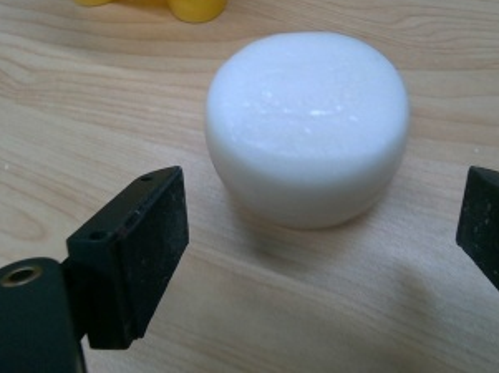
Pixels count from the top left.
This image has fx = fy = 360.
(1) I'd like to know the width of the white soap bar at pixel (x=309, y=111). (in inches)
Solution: 2.3 in wide.
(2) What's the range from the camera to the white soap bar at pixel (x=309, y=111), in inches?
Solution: Depth: 4.1 in.
